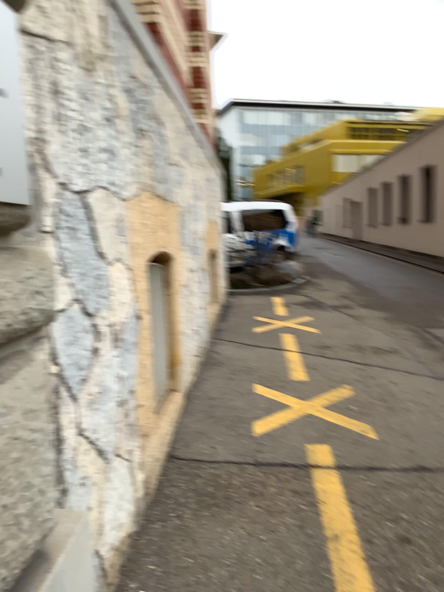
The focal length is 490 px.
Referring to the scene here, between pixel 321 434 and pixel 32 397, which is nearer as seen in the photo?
pixel 32 397

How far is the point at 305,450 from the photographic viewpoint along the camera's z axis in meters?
3.01

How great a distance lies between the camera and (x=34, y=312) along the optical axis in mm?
1109

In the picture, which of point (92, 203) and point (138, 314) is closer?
point (92, 203)

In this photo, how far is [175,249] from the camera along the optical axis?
3346mm

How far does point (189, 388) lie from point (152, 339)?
117 centimetres

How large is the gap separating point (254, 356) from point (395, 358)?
4.58 ft

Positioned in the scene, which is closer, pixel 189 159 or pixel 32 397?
pixel 32 397

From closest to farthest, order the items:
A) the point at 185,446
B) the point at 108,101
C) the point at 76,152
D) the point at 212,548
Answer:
the point at 76,152, the point at 108,101, the point at 212,548, the point at 185,446

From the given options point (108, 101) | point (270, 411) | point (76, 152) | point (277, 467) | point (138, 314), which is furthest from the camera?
point (270, 411)

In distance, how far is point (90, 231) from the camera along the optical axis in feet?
5.64

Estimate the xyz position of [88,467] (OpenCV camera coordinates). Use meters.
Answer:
(-0.45, 0.60, 1.64)

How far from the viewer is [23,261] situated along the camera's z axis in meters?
1.11

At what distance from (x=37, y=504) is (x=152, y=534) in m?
1.32

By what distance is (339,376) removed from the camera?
4.32 metres

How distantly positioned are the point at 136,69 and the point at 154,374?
166 cm

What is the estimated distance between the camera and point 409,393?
3.92 meters

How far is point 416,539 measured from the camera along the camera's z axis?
2.16 m

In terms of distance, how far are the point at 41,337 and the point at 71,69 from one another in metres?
0.89

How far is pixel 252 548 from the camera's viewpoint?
6.95 ft

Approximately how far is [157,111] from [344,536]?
8.07ft

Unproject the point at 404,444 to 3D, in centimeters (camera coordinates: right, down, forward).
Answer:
(116, 97, 307)

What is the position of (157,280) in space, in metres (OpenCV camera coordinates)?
(-0.41, -0.06, 3.14)
